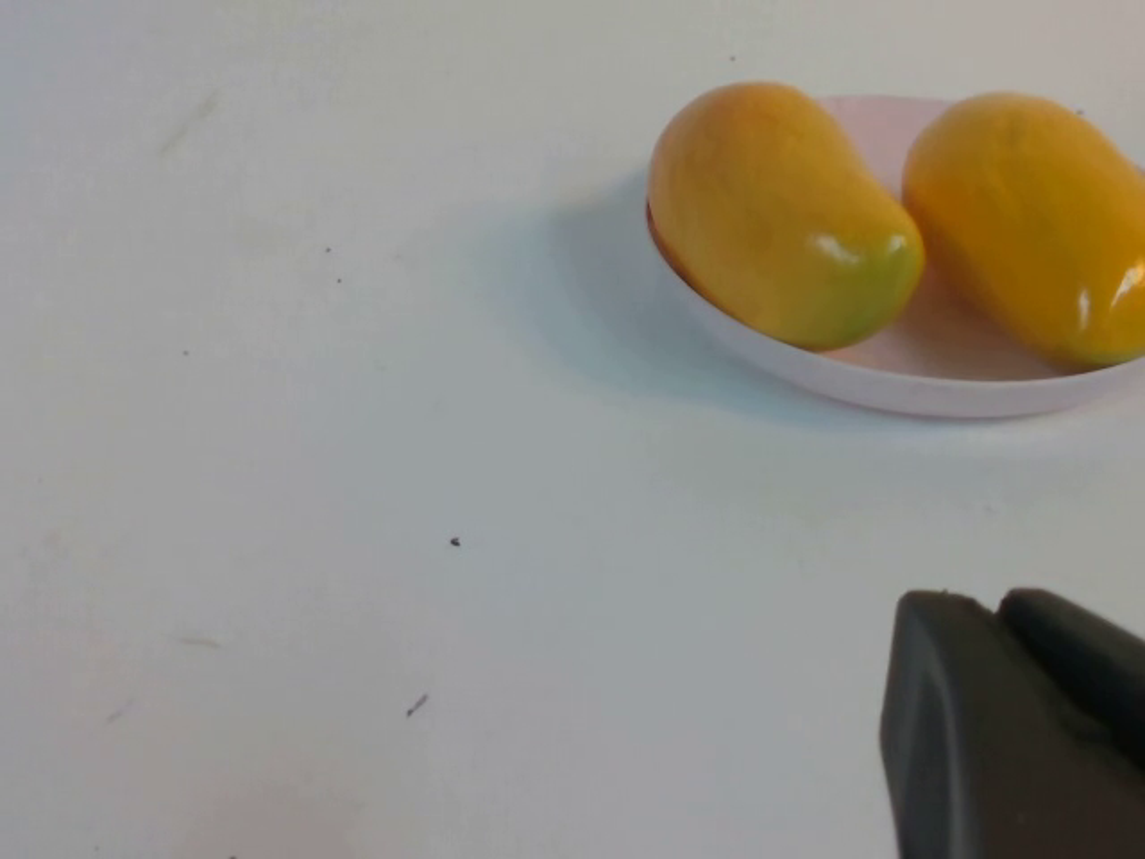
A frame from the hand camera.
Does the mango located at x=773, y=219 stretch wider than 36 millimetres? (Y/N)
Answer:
Y
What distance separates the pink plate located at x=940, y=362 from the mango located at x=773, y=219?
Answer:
75 millimetres
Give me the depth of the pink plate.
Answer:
332 millimetres
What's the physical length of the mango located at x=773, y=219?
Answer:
92 millimetres
